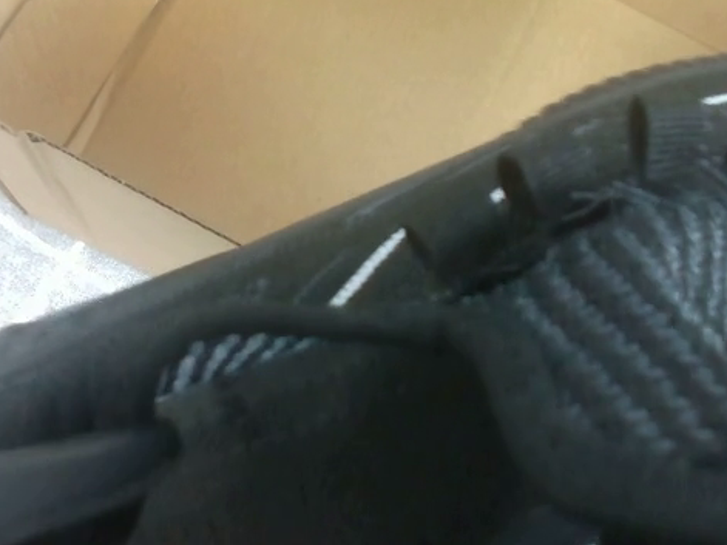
the spot at (510, 105) camera distance ... 0.412 meters
measured depth of the spot at (564, 47) ... 0.422 meters
real distance the spot at (179, 141) to the spot at (499, 67) ... 0.143 meters
direct distance the spot at (564, 47)–the spot at (425, 101) ... 0.069 meters
the spot at (425, 101) z distance from camera ... 0.407 meters
the spot at (207, 161) depth ... 0.387 meters
the spot at (499, 67) distance from lens ... 0.416 meters
